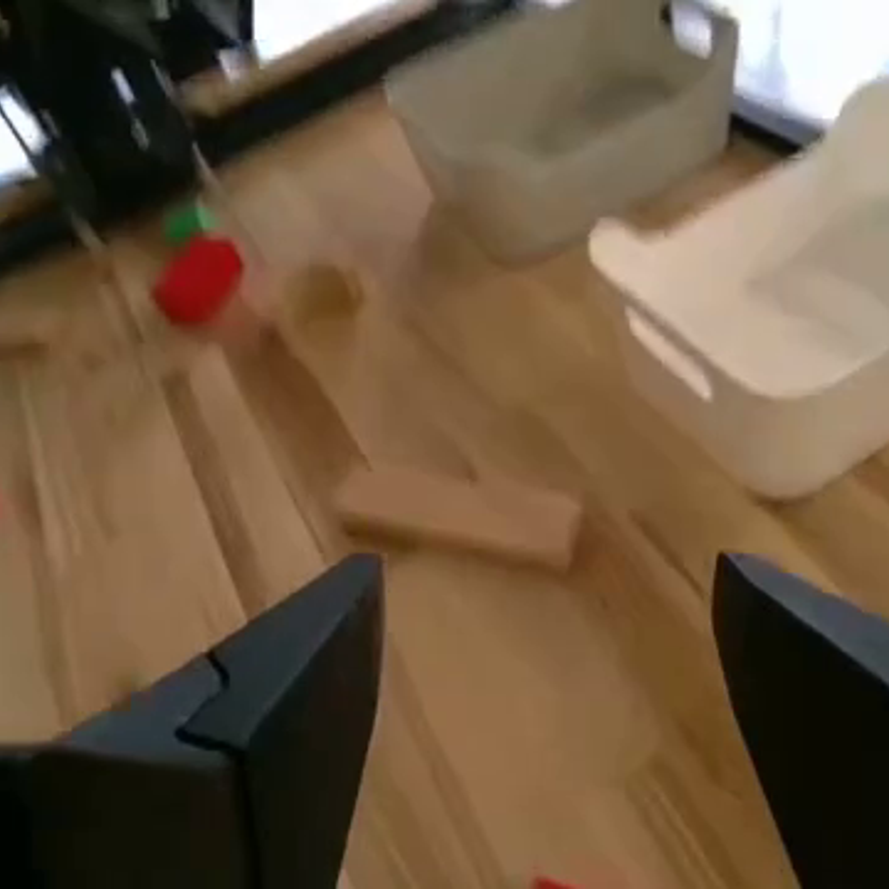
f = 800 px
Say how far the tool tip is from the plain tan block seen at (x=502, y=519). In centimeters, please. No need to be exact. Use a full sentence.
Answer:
From the end effector fingertips to the plain tan block seen at (x=502, y=519) it is 27 cm.
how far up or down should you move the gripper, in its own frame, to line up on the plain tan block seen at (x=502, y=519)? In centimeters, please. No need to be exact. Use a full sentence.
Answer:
The up/down offset of the plain tan block seen at (x=502, y=519) from the tool axis, in the gripper's frame, is 11 cm down.
